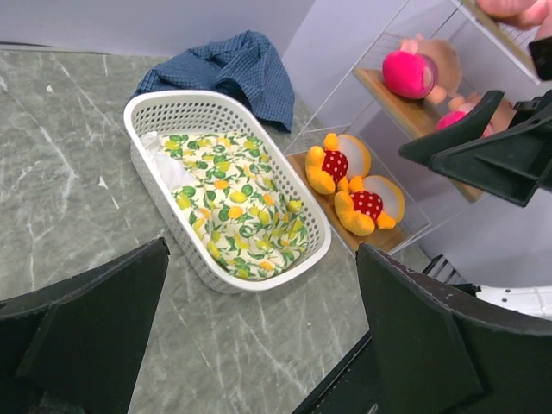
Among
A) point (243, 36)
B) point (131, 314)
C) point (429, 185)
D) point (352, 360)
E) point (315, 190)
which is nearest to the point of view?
point (131, 314)

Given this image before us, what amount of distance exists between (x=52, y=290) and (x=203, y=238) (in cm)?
33.4

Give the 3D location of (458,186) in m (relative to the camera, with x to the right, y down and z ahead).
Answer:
(0.296, -0.036, 0.541)

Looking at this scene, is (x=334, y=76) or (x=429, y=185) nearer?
(x=429, y=185)

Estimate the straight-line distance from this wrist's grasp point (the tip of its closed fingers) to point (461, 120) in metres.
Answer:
0.317

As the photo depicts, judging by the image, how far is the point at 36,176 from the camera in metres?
0.454

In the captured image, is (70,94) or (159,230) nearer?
(159,230)

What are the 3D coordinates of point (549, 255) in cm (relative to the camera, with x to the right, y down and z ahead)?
(58.5, 9.9, 71.0)

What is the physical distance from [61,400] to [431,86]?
2.046 feet

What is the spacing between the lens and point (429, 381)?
7.9 centimetres

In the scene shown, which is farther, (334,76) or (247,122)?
(334,76)

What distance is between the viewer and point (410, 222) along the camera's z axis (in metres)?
0.800

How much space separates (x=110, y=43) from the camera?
661 millimetres

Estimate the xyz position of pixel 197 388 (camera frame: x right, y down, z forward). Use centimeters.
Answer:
(-9.4, 21.9, 40.9)

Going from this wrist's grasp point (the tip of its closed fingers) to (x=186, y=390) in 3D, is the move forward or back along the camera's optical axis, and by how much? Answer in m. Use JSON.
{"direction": "forward", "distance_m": 0.253}

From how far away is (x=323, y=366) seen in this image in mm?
511

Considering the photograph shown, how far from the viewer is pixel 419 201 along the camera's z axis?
84.4 centimetres

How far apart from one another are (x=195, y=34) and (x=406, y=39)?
0.454 m

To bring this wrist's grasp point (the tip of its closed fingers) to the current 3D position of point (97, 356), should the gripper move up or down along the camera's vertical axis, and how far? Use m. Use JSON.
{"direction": "down", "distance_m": 0.023}

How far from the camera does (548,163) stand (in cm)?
25.8

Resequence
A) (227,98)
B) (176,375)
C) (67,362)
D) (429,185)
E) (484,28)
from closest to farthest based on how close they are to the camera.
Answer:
(67,362) < (176,375) < (484,28) < (227,98) < (429,185)

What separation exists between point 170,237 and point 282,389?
0.267 meters

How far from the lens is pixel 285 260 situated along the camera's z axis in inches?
19.18

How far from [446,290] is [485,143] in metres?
0.227

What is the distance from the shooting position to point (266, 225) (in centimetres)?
50.7

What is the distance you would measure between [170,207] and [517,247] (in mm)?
747

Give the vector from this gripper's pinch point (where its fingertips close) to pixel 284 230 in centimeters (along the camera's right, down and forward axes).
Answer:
(2.1, 1.8, 41.6)
